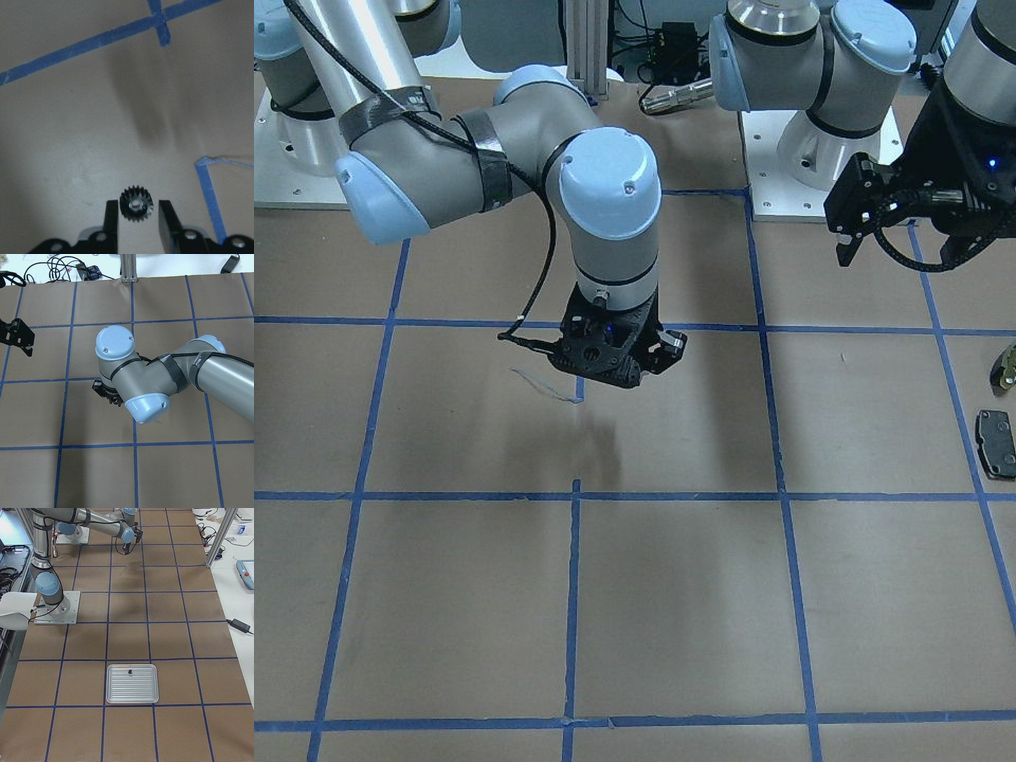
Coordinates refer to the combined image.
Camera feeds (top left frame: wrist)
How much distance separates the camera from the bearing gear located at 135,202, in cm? 18 centimeters
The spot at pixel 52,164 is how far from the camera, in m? 0.23 meters
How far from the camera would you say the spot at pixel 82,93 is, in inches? 8 inches
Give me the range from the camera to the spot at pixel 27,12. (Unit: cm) 20 centimeters
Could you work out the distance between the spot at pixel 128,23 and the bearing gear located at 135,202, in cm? 14 centimeters
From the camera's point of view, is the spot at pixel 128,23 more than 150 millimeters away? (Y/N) Y
